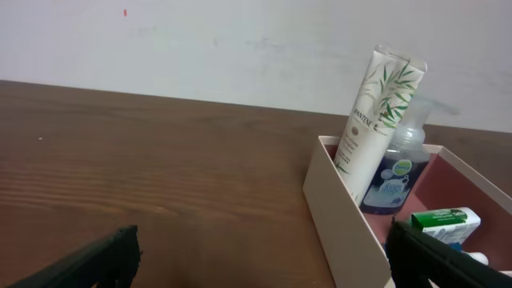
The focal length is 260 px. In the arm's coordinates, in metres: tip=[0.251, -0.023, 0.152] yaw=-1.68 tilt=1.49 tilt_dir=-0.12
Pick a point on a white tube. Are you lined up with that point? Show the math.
White tube: pixel (395, 71)
Where the gripper would land, going straight down: below the picture
Offset right in the picture ~ 0.126 m
Offset up in the picture ~ 0.182 m
Picture right, in the arm's axes = (cos(yaw), sin(yaw)) = (cos(-1.68), sin(-1.68)) = (-0.109, -0.994)
Picture up, in the arm's axes = (-sin(yaw), cos(yaw)) = (0.994, -0.109)
Move = offset right * picture right + offset up * picture up = 0.126 * (-0.109, -0.994) + 0.182 * (0.994, -0.109) = (0.167, -0.145) m
Target = tip + move = (0.251, -0.023) + (0.167, -0.145) = (0.418, -0.168) m
Length of the move = sqrt(0.167**2 + (-0.145)**2) = 0.221 m
Lined up (within 0.02 m)? 0.221 >= 0.02, so no
